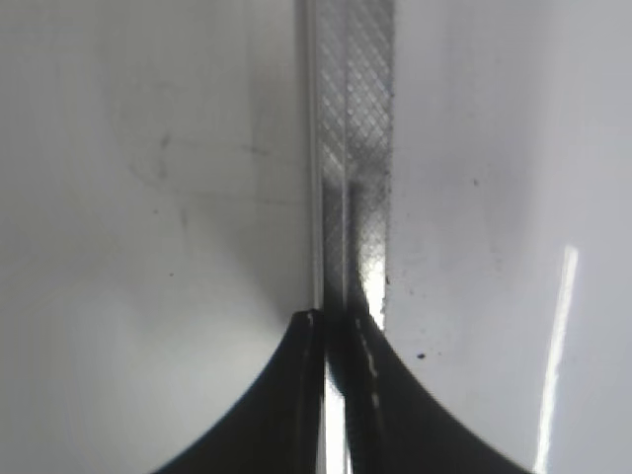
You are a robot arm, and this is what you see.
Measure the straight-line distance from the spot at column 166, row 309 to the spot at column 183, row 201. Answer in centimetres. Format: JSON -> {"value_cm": 2.8}
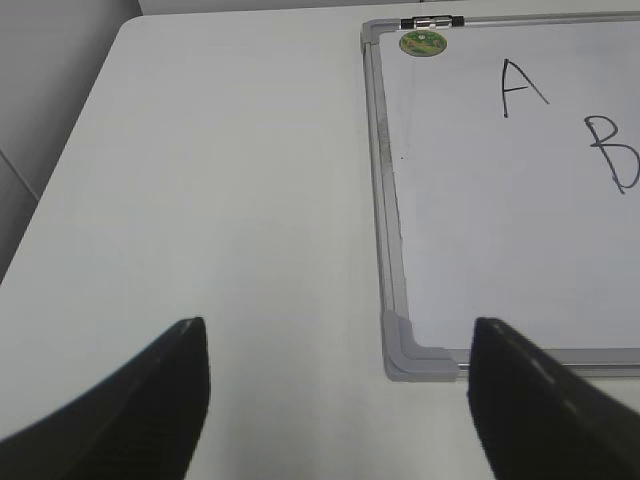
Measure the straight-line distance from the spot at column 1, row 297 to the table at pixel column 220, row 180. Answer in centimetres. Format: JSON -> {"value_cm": 20.2}
